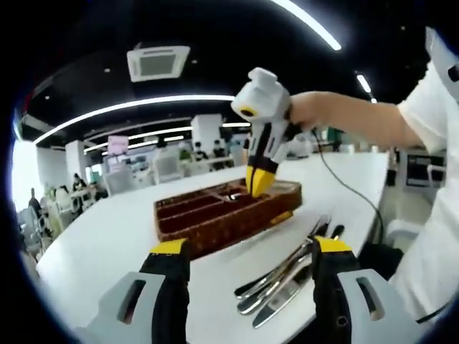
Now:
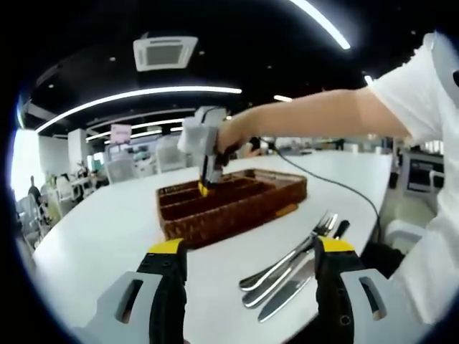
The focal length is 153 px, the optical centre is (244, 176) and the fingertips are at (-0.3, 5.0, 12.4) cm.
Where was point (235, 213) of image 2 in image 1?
[230, 224]
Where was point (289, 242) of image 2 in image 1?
[284, 250]
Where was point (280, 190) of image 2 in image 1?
[274, 198]
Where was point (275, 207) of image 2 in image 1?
[269, 216]
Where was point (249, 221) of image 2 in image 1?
[244, 231]
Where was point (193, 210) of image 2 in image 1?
[189, 222]
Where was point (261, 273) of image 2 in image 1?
[256, 281]
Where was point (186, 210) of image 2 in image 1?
[182, 222]
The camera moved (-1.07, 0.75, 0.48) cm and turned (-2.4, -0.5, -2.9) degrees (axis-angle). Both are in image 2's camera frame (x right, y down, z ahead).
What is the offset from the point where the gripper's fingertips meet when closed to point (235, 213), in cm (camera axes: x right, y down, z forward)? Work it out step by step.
Same point in image 1: (230, 224)
Lens distortion: small
With the camera's turn undone = (230, 224) rotated by (2.4, 0.5, 2.9) degrees = (229, 216)
Disparity in x = 229 - 235 = -6 px, too small to triangulate
Depth ≈ 25.3 cm
Right of the camera ≈ -1.5 cm
Down from the camera ≈ 6.4 cm
From the fingertips = (right, down, depth) - fingertips = (-1.5, 6.4, 25.3) - (-0.3, 5.0, 12.4) = (-1.2, 1.4, 12.9) cm
Between the fingers? no
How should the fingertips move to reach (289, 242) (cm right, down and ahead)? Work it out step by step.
Same point in image 1: (284, 250)
Lens distortion: too large to triangulate
Depth ≈ 20.9 cm
Right of the camera ≈ 6.8 cm
Down from the camera ≈ 10.1 cm
From the fingertips = (right, down, depth) - fingertips = (6.8, 10.1, 20.9) - (-0.3, 5.0, 12.4) = (7.1, 5.1, 8.5) cm
Between the fingers? no
